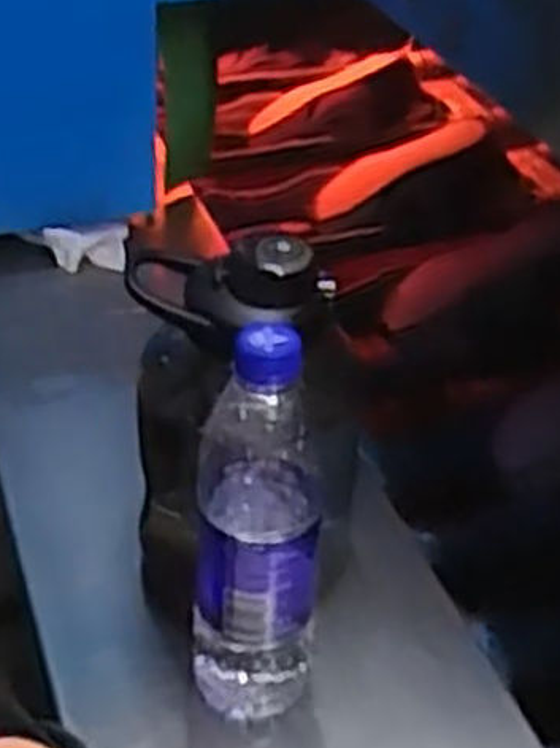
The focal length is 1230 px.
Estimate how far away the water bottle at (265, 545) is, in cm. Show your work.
Edges: (265, 322), (252, 722)
True size ≈ 20.3 cm
Size in pixels = sqrt((265 - 252)^2 + (722 - 322)^2) = 400 px
Distance from the camera = focal length * true size / size in pixels = 1230 * 20.3 / 400 = 62.4 cm
